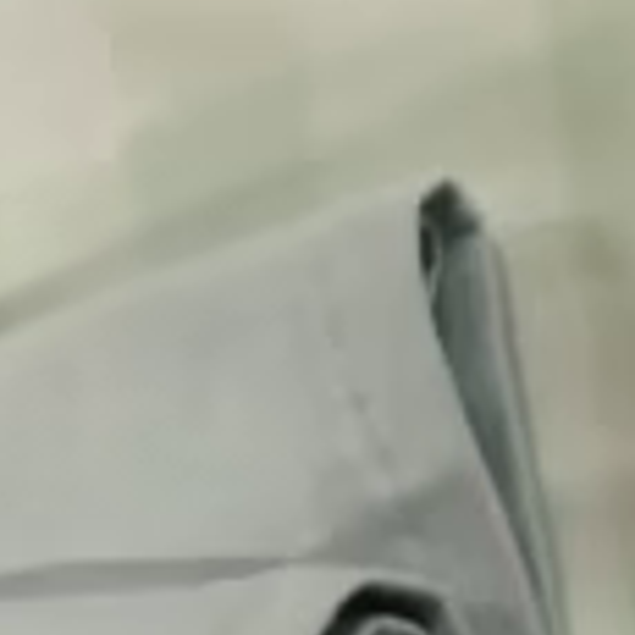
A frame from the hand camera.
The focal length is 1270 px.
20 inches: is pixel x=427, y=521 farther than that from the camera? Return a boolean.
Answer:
False
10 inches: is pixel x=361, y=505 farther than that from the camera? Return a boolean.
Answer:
False
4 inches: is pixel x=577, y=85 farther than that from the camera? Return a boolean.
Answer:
True
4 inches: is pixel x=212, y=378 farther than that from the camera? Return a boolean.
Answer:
True
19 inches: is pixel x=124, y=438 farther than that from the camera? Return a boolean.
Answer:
False
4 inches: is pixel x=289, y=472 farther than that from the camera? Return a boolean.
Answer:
True
